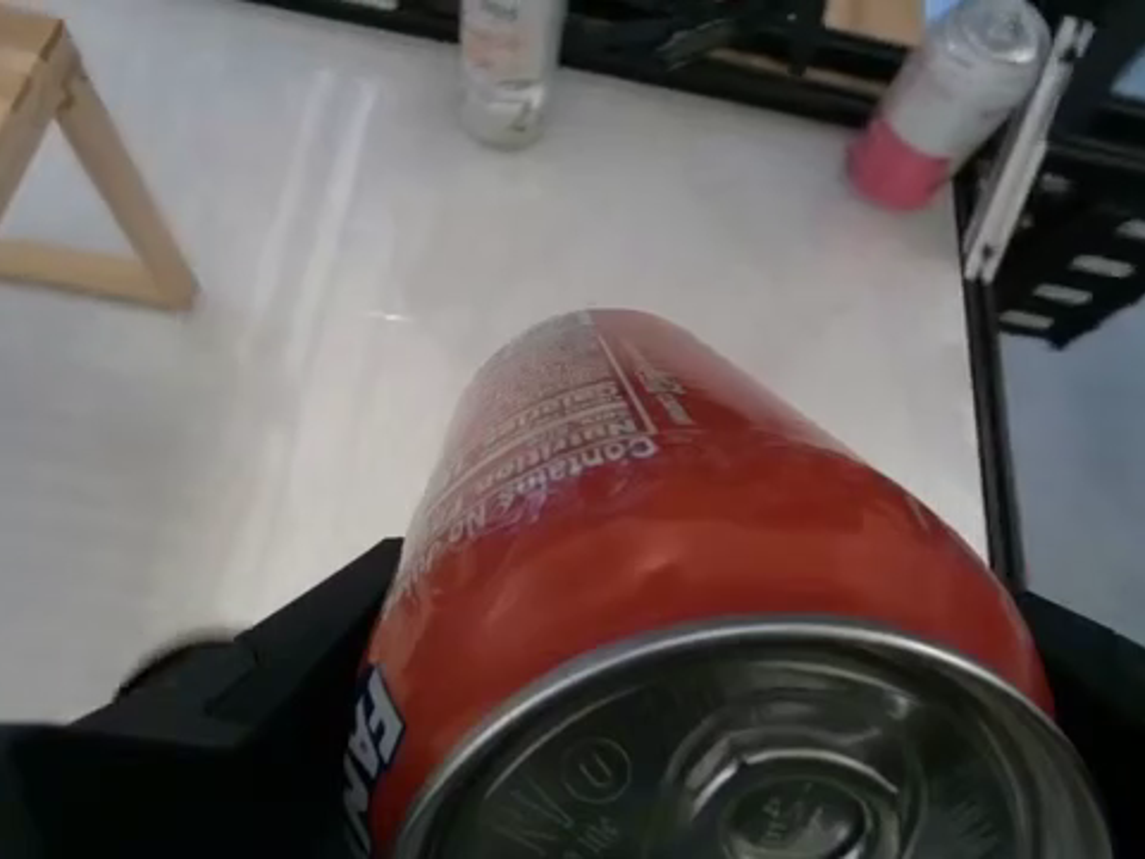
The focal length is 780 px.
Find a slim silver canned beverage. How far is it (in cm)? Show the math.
Pixel: (506, 56)
Opposite edges: (463, 73), (554, 73)
Size in the image = 554 - 463 = 91 px
Physical size ≈ 5.2 cm
Distance from the camera = focal length * physical size / size in the image = 780 * 5.2 / 91 = 44.6 cm
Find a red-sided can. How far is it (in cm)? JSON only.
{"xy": [704, 666], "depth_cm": 6.3}
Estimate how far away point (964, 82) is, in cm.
42.5
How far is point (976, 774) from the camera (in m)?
0.068
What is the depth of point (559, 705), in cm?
6.2
